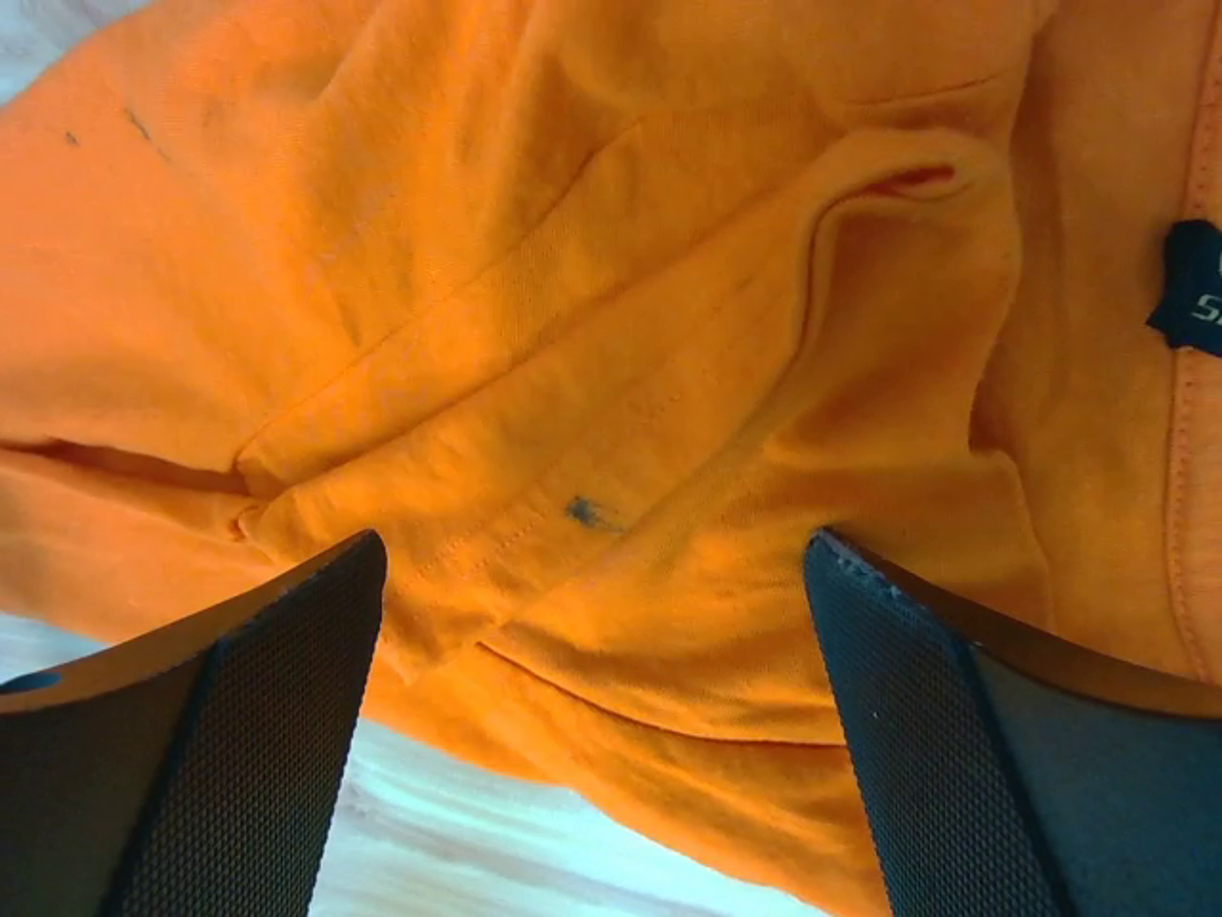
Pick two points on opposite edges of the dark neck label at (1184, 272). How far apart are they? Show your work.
Physical size ≈ 1.7 cm
Edges: (1184, 220), (1184, 346)
Size in the image = 346 − 220 = 126 px
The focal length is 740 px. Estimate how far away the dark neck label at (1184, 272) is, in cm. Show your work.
Depth = focal length × physical size ÷ size in the image = 740 × 1.7 ÷ 126 = 10.0 cm
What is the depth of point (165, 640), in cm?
9.1
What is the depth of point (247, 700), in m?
0.092
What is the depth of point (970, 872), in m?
0.086
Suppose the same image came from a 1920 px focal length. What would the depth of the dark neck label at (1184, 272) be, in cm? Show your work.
Depth = focal length × physical size ÷ size in the image = 1920 × 1.7 ÷ 126 = 25.9 cm
